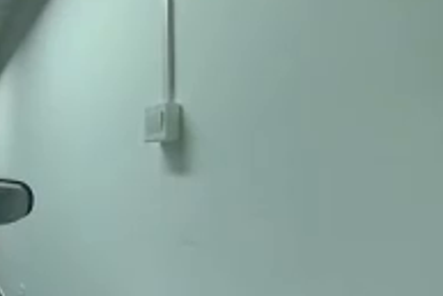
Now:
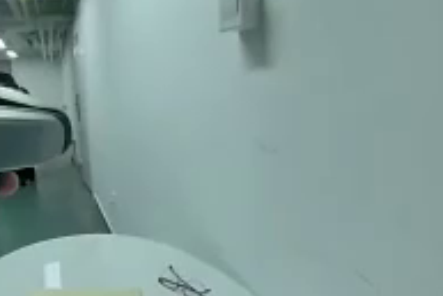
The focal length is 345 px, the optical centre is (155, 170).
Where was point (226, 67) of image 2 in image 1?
[147, 172]
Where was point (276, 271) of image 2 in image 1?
out of view
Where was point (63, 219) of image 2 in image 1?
out of view
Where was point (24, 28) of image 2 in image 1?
out of view
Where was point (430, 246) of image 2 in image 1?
out of view
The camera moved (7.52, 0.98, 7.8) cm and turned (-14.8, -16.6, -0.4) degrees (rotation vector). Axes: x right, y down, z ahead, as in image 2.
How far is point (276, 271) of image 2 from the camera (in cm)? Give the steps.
Match in image 1: out of view, so can't triangulate
Depth ~ 63.3 cm
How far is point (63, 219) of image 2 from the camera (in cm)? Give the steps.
Match in image 1: out of view, so can't triangulate
Depth ~ 344.6 cm
